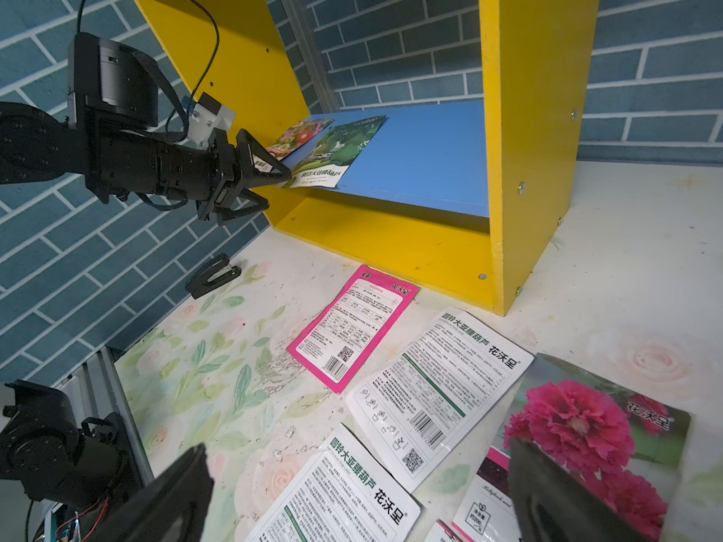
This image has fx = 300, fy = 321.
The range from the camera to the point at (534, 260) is 15.2 in.
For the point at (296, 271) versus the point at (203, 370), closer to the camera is the point at (203, 370).
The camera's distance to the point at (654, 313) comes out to 12.3 in.
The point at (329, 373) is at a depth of 15.0 in.
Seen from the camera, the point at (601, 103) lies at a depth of 18.9 in.
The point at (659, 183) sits 16.6 in from the camera.
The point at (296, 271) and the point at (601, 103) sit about 21.2 in from each other.
